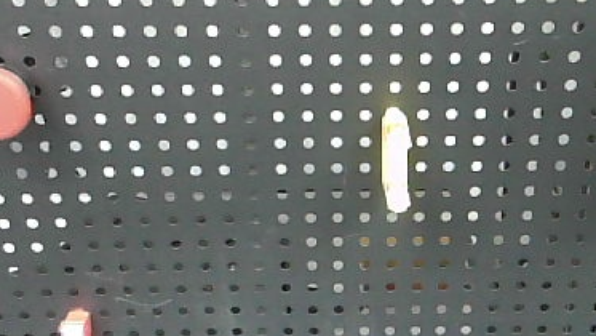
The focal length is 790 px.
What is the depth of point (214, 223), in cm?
45.5
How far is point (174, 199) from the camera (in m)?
0.447
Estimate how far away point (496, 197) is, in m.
0.450
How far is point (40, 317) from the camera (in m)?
0.481
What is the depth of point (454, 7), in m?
0.403
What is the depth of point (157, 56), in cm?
40.9
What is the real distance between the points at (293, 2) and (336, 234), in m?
0.136
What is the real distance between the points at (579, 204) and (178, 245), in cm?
23.4
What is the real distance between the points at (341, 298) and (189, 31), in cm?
18.1
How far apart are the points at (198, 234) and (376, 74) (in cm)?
13.9
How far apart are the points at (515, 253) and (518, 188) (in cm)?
4.3
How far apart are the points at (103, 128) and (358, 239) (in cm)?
15.6
